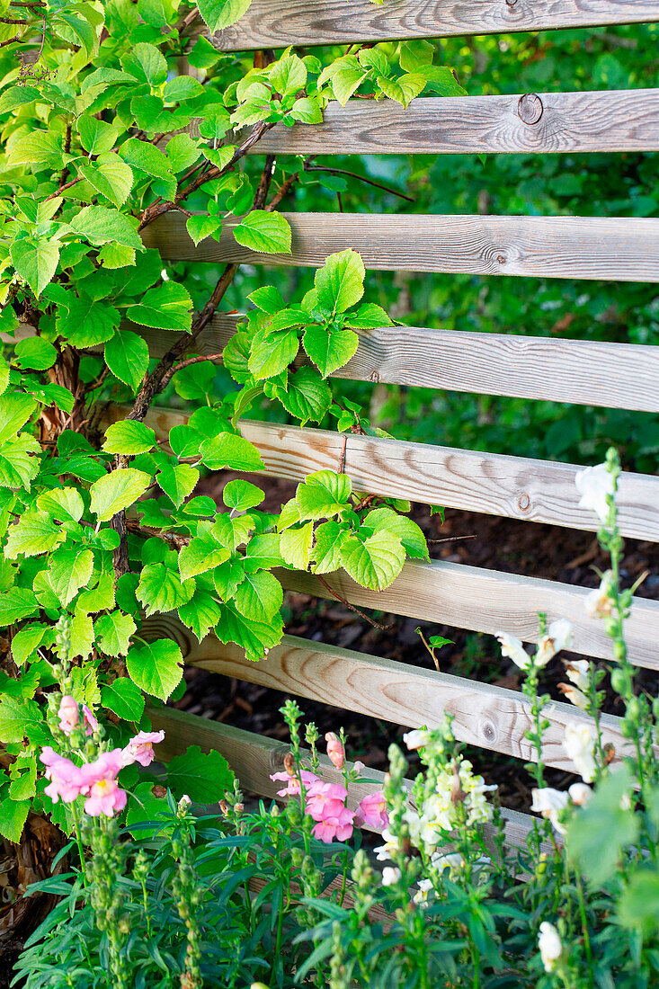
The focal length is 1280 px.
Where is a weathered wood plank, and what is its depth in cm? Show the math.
Location: (389, 690)
Edge pixels: (144, 631), (627, 745)
Size in pixels = √((627 - 144)² + (745 - 631)²) = 496 px
Actual size ≈ 84.9 cm
Distance = focal length · actual size / size in pixels = 1280 · 84.9 / 496 = 219.1 cm
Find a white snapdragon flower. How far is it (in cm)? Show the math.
Location: (595, 490)
Edge pixels: (592, 467), (600, 521)
Size in pixels = √((600 - 592)² + (521 - 467)²) = 55 px
Actual size ≈ 6.4 cm
Distance = focal length · actual size / size in pixels = 1280 · 6.4 / 55 = 148.9 cm
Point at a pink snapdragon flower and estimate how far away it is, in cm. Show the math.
Location: (330, 813)
Edge pixels: (323, 783), (337, 840)
Size in pixels = √((337 - 323)² + (840 - 783)²) = 59 px
Actual size ≈ 8.4 cm
Distance = focal length · actual size / size in pixels = 1280 · 8.4 / 59 = 182.2 cm
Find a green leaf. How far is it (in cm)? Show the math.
Location: (106, 227)
Edge pixels: (73, 218), (138, 236)
Size in pixels = √((138 - 73)² + (236 - 218)²) = 67 px
Actual size ≈ 10.5 cm
Distance = focal length · actual size / size in pixels = 1280 · 10.5 / 67 = 200.6 cm
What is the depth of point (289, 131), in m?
2.15
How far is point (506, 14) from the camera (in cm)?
189.1
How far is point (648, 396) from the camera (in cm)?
185.9
